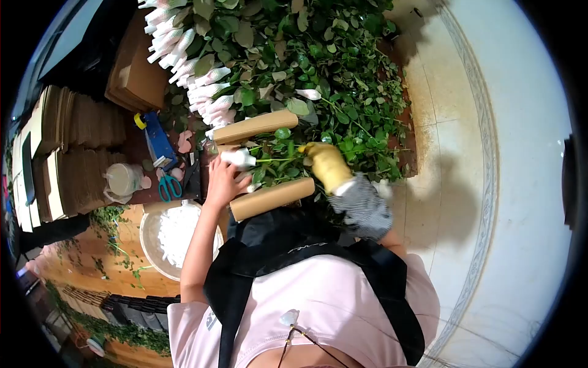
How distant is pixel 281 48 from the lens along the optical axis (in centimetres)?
39.6

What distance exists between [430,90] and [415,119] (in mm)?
205

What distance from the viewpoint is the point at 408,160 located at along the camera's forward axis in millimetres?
865

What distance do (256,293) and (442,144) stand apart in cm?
102.9

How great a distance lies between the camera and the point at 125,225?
1118mm

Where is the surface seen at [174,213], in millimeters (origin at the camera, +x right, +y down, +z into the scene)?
(-775, 210, 1076)

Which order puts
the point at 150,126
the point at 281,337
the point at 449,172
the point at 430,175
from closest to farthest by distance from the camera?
the point at 281,337 < the point at 150,126 < the point at 449,172 < the point at 430,175

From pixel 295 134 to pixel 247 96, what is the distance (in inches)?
7.78

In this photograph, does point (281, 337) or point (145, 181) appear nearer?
point (281, 337)

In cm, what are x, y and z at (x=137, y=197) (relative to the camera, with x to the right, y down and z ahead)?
(-52.8, 5.1, 48.9)

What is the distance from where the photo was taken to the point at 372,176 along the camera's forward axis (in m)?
0.649

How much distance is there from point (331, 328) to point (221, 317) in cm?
13.0

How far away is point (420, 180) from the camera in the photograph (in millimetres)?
887

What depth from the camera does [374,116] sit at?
634mm

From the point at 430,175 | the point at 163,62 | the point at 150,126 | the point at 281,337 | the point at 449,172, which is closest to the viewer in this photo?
the point at 281,337

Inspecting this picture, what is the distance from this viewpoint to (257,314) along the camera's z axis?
0.635ft

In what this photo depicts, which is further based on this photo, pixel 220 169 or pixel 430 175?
pixel 430 175

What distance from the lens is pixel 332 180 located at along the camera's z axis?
40.7 cm

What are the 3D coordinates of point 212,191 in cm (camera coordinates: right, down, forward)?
(-19.1, 2.1, 43.7)

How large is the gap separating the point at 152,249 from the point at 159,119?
92.4 cm

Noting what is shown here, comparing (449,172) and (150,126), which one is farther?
(449,172)

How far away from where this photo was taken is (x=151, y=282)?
1.179m

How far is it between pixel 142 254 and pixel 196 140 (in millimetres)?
1424
